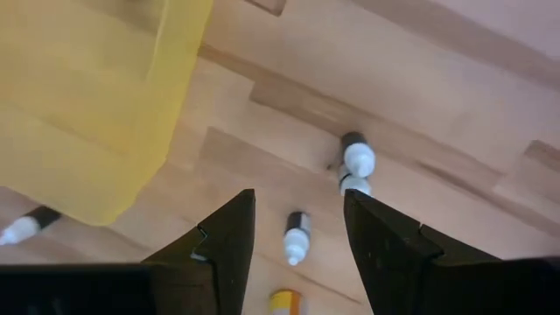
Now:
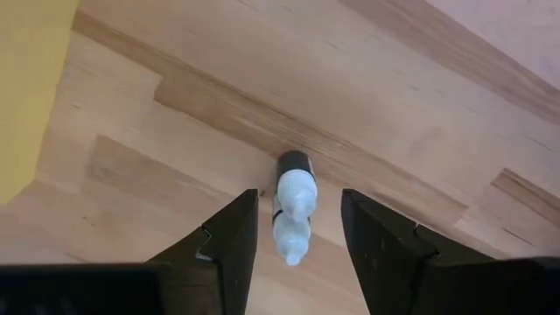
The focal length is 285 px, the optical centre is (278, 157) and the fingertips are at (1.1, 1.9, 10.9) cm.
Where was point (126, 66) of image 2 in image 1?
[230, 77]
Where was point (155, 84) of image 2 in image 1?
[250, 88]
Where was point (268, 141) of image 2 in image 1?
[332, 124]
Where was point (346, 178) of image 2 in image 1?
[396, 152]
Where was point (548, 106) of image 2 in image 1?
out of view
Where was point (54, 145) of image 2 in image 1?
[179, 136]
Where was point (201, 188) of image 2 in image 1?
[281, 163]
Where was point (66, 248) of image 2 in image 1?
[182, 211]
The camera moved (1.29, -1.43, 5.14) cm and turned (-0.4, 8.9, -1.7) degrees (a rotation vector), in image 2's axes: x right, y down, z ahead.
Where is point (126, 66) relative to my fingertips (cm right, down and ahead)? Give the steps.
Same point in image 1: (230, 77)
Lens distortion: small
With the camera's turn undone = (230, 77) rotated by (0.4, -8.9, 1.7) degrees = (185, 70)
Shift in x = 185 - 126 = 59 px
Pixels from centre = 185 - 278 = -93 px
Depth = (focal length * move right - pixels from centre * move ahead) / shift = (285 * 1.29 - (-93) * 5.14) / 59 = (367.65 - (-478.02)) / 59 = 845.67 / 59 = 14.3 cm
Right of the camera = (x - centre x) * depth / focal length = (126 - 278) * 14.3 / 285 = -7.6 cm
Down from the camera = (y - centre y) * depth / focal length = (66 - 157) * 14.3 / 285 = -4.6 cm
Offset = (right, down, depth) - fingertips = (-7.6, -4.6, 14.3) - (1.1, 1.9, 10.9) = (-8.7, -6.5, 3.4) cm
Is that point where the fingertips would close? no
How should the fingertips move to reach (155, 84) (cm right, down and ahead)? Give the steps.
Same point in image 1: (250, 88)
Lens distortion: small
With the camera's turn undone = (250, 88) rotated by (0.4, -8.9, 1.7) degrees = (206, 82)
Shift in x = 206 - 155 = 51 px
Pixels from centre = 206 - 278 = -72 px
Depth = (focal length * move right - pixels from centre * move ahead) / shift = (285 * 1.29 - (-72) * 5.14) / 51 = (367.65 - (-370.08)) / 51 = 737.73 / 51 = 14.5 cm
Right of the camera = (x - centre x) * depth / focal length = (155 - 278) * 14.5 / 285 = -6.3 cm
Down from the camera = (y - centre y) * depth / focal length = (84 - 157) * 14.5 / 285 = -3.7 cm
Offset = (right, down, depth) - fingertips = (-6.3, -3.7, 14.5) - (1.1, 1.9, 10.9) = (-7.4, -5.6, 3.6) cm
Is that point where the fingertips would close? no
